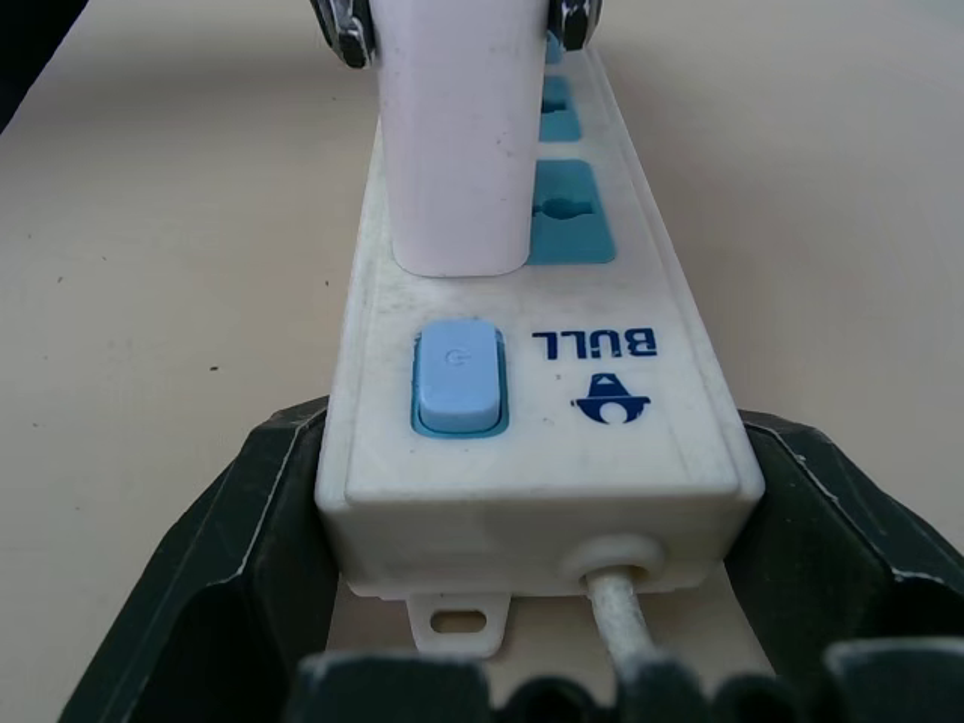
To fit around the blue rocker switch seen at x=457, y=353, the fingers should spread 1.1 centimeters.
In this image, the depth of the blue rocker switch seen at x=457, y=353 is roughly 8.2 centimeters.
